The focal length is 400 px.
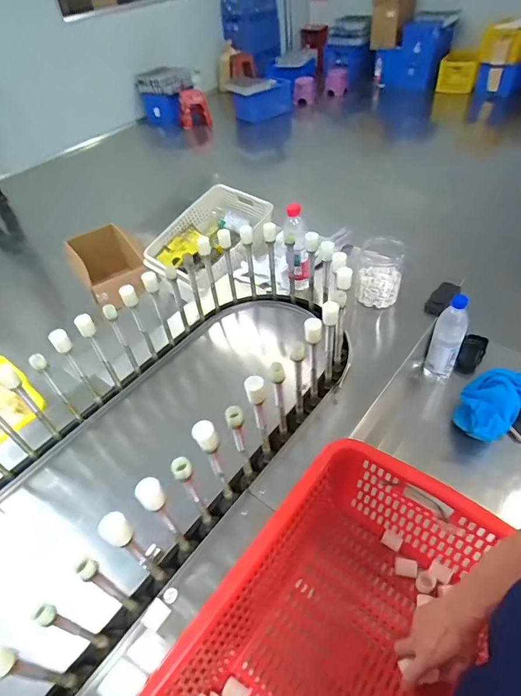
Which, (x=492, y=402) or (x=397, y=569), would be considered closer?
(x=397, y=569)

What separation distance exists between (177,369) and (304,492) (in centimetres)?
47.4

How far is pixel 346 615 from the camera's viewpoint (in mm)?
681

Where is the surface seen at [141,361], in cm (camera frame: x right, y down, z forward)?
(-26.2, 3.0, 88.7)

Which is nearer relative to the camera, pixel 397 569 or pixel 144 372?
pixel 397 569

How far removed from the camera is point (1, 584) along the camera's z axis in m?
0.710

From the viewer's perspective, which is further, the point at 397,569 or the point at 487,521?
the point at 397,569

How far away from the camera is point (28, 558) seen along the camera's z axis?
2.444 ft

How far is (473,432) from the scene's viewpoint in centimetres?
84.7

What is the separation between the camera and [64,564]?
2.540 feet

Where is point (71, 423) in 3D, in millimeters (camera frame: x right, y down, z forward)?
(-380, 151, 809)

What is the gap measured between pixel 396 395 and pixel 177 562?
2.034 ft

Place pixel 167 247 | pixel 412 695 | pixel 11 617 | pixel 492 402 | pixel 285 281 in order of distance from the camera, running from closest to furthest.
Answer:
pixel 412 695 < pixel 11 617 < pixel 492 402 < pixel 285 281 < pixel 167 247

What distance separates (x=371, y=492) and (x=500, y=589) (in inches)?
10.87

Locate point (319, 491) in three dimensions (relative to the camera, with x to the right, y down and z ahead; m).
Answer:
(0.102, 0.249, 0.700)

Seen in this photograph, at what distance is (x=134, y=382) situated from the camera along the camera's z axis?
889 mm

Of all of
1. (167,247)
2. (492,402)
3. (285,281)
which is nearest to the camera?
(492,402)

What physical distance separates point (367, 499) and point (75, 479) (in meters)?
0.577

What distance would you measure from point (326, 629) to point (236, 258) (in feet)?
2.884

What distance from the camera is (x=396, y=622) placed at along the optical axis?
26.70 inches

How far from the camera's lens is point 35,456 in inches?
30.36

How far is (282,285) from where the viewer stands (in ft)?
3.438

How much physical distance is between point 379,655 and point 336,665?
2.78 inches
